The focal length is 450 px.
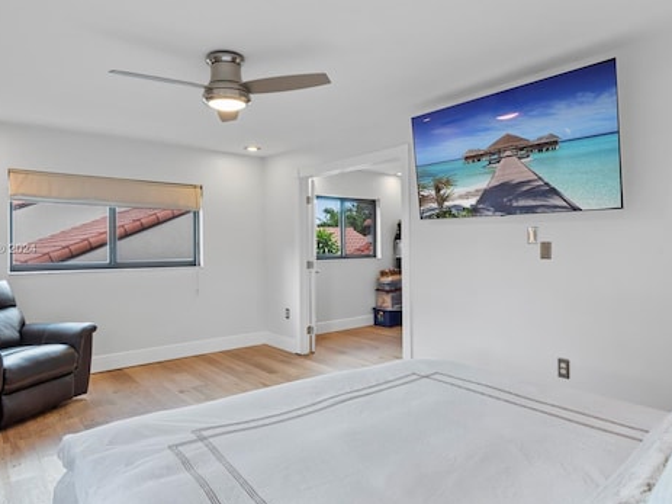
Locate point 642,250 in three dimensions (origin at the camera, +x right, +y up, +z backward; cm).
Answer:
(172, 1, -263)

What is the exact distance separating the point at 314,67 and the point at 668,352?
2.59 meters

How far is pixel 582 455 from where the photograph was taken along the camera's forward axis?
4.26ft

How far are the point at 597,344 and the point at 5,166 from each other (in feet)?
15.9

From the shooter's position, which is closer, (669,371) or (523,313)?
(669,371)

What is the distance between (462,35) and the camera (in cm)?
244

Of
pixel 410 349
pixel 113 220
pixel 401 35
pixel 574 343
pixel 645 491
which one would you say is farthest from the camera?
pixel 113 220

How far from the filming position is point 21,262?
4.11 m

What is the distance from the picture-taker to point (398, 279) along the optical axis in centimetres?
679

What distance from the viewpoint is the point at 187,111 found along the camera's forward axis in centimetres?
358

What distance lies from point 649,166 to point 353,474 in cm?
246

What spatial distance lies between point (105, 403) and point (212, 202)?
245 cm

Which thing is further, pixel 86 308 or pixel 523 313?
pixel 86 308

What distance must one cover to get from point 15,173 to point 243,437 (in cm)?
385

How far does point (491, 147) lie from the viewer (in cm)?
307

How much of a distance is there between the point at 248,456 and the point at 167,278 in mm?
3915

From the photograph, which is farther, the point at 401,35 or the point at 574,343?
the point at 574,343

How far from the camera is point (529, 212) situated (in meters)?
3.00

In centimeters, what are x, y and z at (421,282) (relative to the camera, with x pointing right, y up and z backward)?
(71, -25, -381)

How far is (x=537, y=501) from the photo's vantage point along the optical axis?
1066 millimetres

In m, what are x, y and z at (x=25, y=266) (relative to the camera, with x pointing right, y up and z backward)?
(-2.92, -0.14, -4.09)

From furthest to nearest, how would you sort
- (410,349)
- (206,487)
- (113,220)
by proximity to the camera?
(113,220) → (410,349) → (206,487)

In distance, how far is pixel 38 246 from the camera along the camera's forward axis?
441 cm
